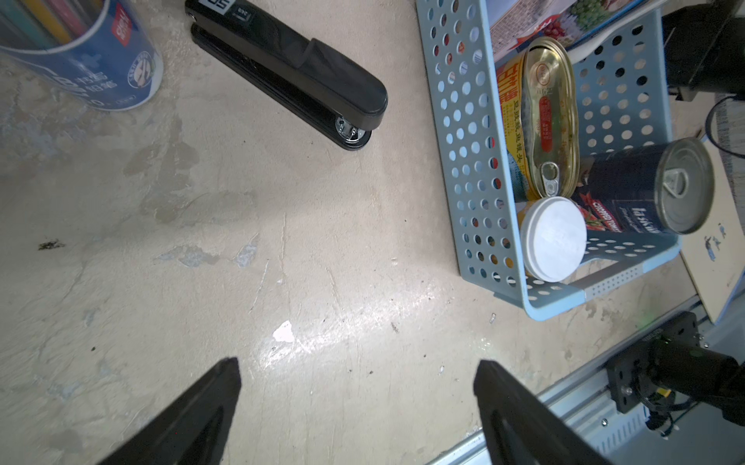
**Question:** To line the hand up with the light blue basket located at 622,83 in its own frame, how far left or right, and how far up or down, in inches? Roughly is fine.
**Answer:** The gripper should go 11 inches right and 4 inches up.

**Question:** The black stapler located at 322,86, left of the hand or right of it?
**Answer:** That's left.

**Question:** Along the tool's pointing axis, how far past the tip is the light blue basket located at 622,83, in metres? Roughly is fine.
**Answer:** 0.24 metres along the approach axis.

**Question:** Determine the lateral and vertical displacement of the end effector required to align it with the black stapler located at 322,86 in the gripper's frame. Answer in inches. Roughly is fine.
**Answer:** The sideways and vertical offset from the gripper's axis to the black stapler located at 322,86 is 1 inch left and 3 inches up.

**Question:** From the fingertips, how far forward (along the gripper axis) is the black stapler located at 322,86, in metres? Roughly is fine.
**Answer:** About 0.13 metres along the axis.

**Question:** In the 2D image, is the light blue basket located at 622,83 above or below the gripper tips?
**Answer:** The light blue basket located at 622,83 appears above the gripper tips in the 2D image.

